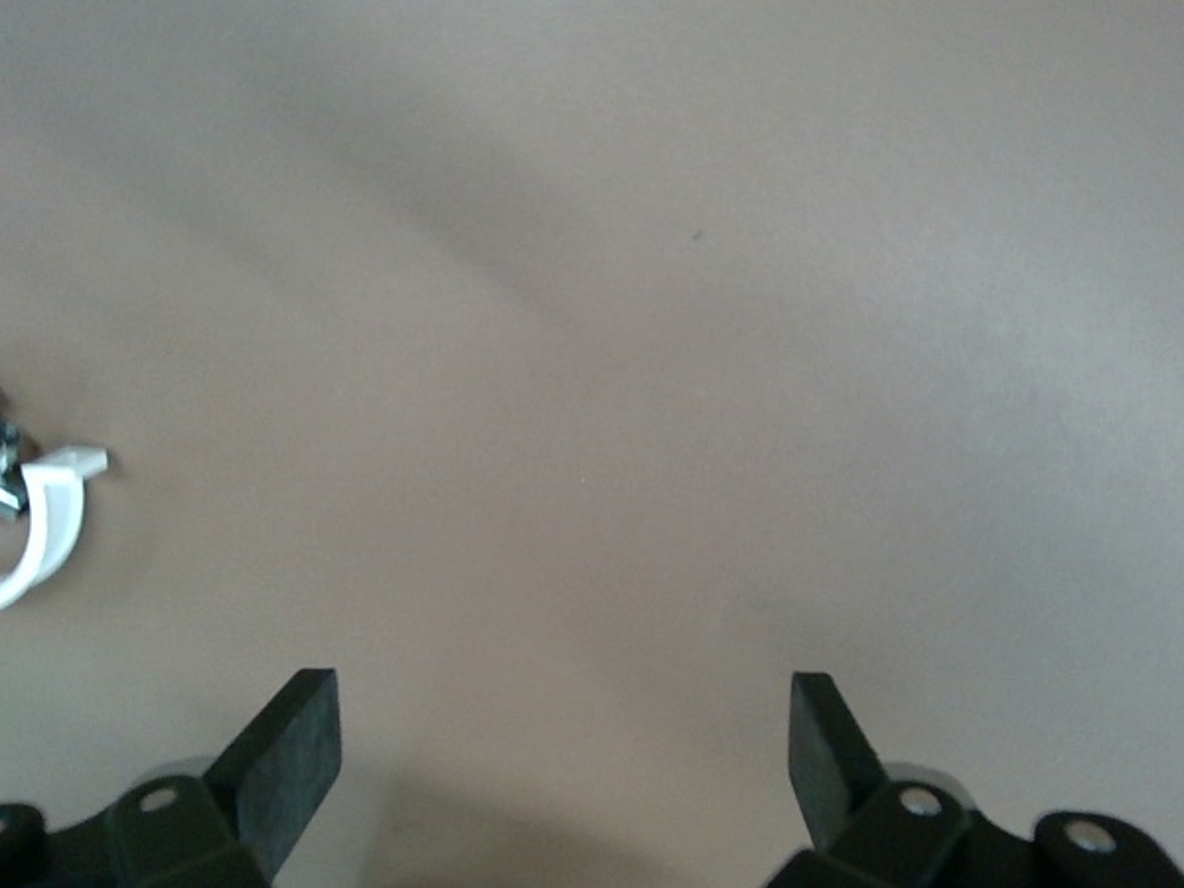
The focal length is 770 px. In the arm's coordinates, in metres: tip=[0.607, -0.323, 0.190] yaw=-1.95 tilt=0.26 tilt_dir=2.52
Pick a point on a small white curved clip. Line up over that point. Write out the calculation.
Small white curved clip: at (32, 537)
Going straight down, the gripper lands at: (616, 417)
Offset right in the picture: about -0.285 m
Offset up in the picture: about -0.058 m
Picture right, in the arm's axes = (cos(yaw), sin(yaw)) = (cos(-1.95), sin(-1.95)) = (-0.370, -0.929)
Picture up, in the arm's axes = (-sin(yaw), cos(yaw)) = (0.929, -0.370)
Move = offset right * picture right + offset up * picture up = -0.285 * (-0.370, -0.929) + (-0.058) * (0.929, -0.370) = (0.052, 0.286) m
New position = tip + move = (0.607, -0.323) + (0.052, 0.286) = (0.659, -0.037) m
Length of the move = sqrt(0.052^2 + 0.286^2) = 0.291 m
Already lined up (within 0.02 m)? 0.291 >= 0.02, so no
